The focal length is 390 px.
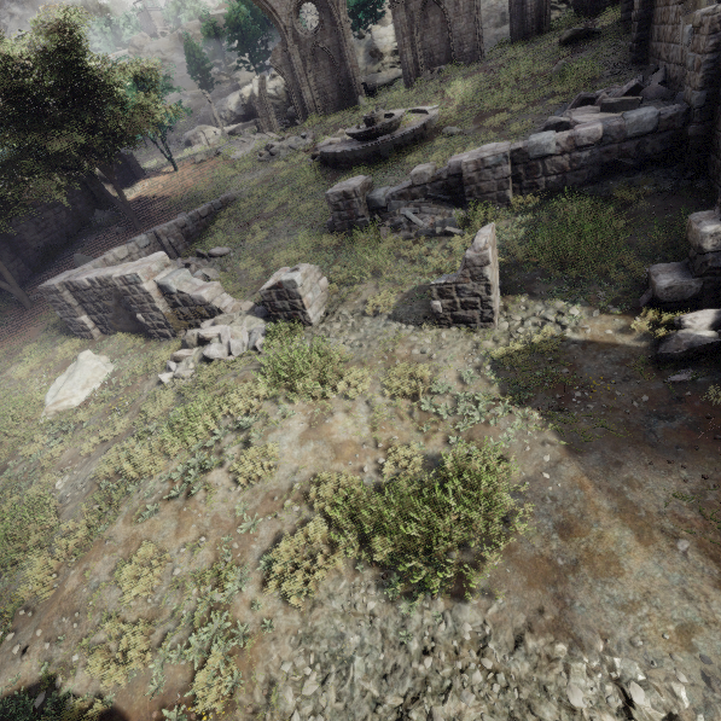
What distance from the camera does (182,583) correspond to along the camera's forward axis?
5.93 m

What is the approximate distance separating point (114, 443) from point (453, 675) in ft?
29.2

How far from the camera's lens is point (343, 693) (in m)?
4.84

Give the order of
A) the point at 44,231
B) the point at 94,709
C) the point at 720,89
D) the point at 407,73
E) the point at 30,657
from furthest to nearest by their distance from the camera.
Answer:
the point at 407,73 > the point at 44,231 > the point at 720,89 > the point at 30,657 > the point at 94,709

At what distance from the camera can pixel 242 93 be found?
46534 mm

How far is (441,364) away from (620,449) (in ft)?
11.5

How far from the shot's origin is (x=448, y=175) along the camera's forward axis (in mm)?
11857

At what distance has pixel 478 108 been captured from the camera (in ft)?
59.5

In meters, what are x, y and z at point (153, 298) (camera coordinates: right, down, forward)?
(-6.47, -1.92, 12.05)

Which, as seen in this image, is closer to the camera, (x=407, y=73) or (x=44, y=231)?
(x=44, y=231)

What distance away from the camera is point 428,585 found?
5.46m

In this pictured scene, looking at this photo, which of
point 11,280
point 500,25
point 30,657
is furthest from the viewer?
point 500,25

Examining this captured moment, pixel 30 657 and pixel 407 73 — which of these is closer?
pixel 30 657

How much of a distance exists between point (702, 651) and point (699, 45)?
11.7 meters

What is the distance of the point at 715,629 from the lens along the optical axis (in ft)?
13.9

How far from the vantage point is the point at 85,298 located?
1403 cm

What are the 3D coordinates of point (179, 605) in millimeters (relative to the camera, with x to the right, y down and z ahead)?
(-2624, 3548, 5591)

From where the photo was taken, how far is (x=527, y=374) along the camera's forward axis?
7464mm

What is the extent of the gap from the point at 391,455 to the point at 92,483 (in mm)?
6638

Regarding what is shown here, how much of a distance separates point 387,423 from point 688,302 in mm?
6000

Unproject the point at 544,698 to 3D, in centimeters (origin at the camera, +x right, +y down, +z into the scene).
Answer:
(202, 372, 428)

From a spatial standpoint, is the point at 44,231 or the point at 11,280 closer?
the point at 11,280

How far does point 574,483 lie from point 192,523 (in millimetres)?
6146
